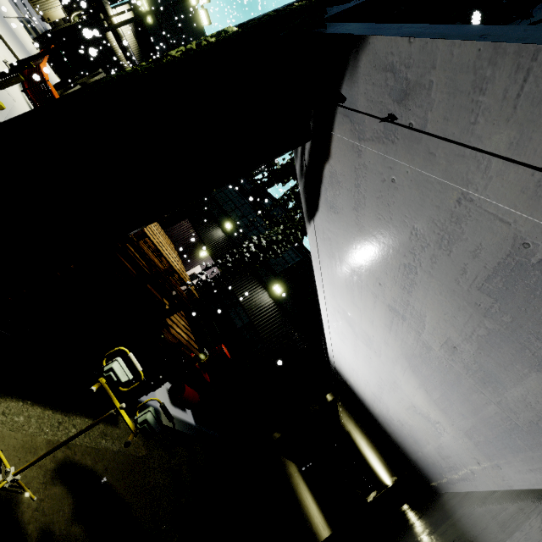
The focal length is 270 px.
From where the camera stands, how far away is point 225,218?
56.0 ft

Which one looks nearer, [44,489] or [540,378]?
[540,378]

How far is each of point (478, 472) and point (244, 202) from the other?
1654 centimetres

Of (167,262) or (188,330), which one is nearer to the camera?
(167,262)

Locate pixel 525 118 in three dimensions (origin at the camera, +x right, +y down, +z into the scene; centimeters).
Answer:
(125, -75, 133)

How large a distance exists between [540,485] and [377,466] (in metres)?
12.4

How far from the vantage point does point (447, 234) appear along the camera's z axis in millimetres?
2115

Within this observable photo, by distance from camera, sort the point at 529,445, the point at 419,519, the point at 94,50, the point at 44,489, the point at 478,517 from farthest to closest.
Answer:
the point at 94,50, the point at 419,519, the point at 44,489, the point at 478,517, the point at 529,445

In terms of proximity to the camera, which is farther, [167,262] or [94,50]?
[94,50]

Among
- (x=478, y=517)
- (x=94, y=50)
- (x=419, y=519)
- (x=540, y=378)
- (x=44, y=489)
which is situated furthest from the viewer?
(x=94, y=50)

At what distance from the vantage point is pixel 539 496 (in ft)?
8.51

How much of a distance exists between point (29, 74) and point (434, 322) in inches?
805

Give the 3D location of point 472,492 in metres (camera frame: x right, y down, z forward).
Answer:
(3.15, 3.45, 4.22)

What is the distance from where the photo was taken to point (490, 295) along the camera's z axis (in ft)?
6.77

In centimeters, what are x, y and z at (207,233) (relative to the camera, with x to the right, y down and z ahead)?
(-390, -230, 1652)

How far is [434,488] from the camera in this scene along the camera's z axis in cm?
623

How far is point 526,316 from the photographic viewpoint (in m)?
1.89

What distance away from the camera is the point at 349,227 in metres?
3.38

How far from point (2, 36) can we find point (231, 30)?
19.9m

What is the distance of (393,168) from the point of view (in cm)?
225

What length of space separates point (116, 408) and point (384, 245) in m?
3.64

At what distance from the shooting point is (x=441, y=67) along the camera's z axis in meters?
1.54

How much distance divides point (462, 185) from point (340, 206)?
1.57m
